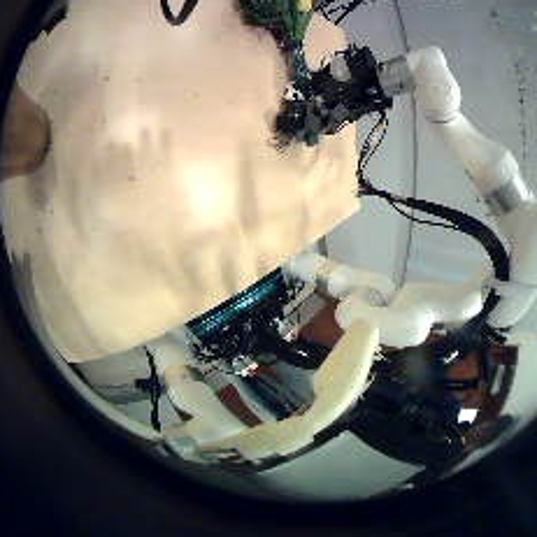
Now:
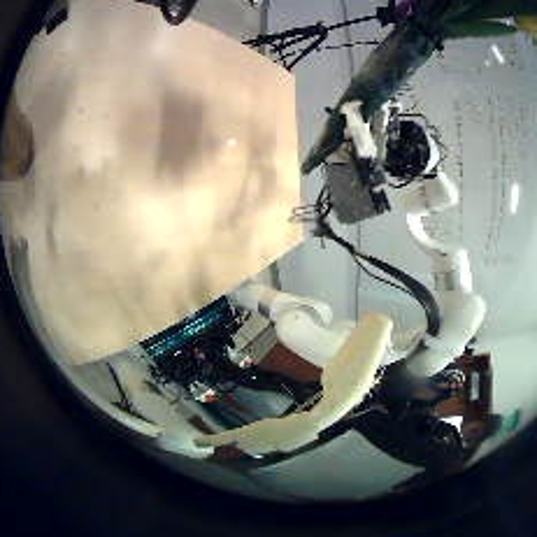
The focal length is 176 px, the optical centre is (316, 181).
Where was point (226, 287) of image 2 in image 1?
[281, 259]
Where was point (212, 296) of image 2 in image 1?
[266, 269]
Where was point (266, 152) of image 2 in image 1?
hidden
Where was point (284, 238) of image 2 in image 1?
[339, 206]
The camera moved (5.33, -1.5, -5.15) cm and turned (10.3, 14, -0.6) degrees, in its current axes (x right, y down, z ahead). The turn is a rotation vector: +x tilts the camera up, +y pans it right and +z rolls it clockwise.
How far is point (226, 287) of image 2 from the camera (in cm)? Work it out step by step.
Match in image 1: (281, 259)
Lens distortion: too large to triangulate
Depth ≈ 42.9 cm
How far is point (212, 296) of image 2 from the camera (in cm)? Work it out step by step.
Match in image 1: (266, 269)
Lens distortion: too large to triangulate
Depth ≈ 38.3 cm
